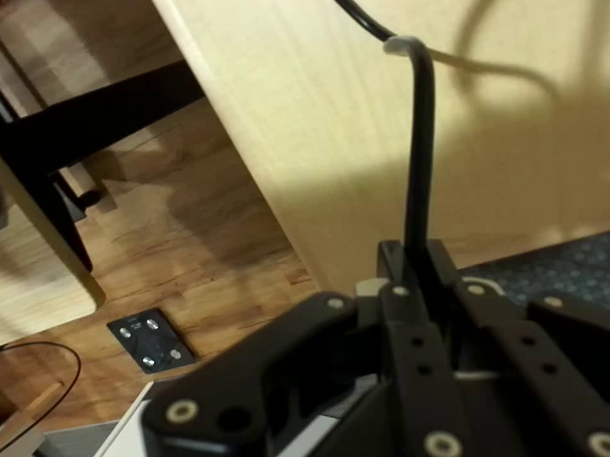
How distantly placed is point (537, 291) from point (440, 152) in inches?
18.91

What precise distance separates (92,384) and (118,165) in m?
1.210

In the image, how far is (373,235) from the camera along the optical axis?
0.459 meters

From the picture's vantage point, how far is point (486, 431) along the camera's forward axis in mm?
80

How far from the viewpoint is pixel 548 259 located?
721 mm

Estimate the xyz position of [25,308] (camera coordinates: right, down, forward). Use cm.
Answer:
(-34.7, 10.0, 60.0)

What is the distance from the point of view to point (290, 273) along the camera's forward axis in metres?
1.542

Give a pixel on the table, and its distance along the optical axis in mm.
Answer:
(315,127), 421 mm

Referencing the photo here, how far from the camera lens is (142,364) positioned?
1979mm

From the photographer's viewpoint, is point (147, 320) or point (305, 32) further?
point (147, 320)

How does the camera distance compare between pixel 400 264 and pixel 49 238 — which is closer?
pixel 400 264

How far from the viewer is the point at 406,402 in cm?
7.7

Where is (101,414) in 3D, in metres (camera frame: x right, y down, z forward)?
(-0.976, 0.898, 2.306)

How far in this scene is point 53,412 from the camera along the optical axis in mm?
2423

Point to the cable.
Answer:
[420,145]

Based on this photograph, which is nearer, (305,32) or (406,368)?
(406,368)

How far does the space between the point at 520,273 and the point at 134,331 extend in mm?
1566

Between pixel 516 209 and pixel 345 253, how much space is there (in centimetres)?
16.9

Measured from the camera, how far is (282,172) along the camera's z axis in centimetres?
45.4
